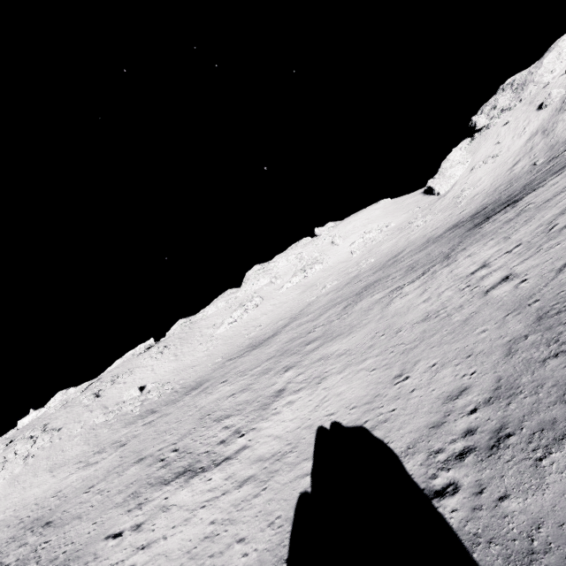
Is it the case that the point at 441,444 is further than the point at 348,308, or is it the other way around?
the point at 348,308

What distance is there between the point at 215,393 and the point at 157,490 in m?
11.6

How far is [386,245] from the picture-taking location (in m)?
53.8

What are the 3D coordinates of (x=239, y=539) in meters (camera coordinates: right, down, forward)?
(-1.69, 9.88, 10.92)

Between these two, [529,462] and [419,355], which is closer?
[529,462]

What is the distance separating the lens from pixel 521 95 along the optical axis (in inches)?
2162

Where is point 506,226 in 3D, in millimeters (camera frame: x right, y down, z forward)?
(16250, -4087, 20594)

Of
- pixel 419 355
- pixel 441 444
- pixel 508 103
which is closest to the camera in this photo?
pixel 441 444

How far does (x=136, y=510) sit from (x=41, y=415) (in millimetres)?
51858

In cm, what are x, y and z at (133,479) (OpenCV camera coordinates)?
(-1042, 1375, 1978)

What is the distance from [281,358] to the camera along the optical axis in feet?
89.8

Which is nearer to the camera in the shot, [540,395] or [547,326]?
[540,395]

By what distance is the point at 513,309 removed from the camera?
41.1ft

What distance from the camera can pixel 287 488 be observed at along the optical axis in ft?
39.6

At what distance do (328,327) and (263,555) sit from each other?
63.6 ft

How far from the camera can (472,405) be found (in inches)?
388

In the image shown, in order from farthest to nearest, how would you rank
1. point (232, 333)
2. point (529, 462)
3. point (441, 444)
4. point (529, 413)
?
point (232, 333) → point (441, 444) → point (529, 413) → point (529, 462)

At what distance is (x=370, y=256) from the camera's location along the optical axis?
54094 millimetres

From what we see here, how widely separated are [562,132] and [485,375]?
49459 mm

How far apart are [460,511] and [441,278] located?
54.0ft

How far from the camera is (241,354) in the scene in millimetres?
40469

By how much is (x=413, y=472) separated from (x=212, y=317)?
60139 millimetres

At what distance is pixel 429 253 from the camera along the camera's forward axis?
29.7 m
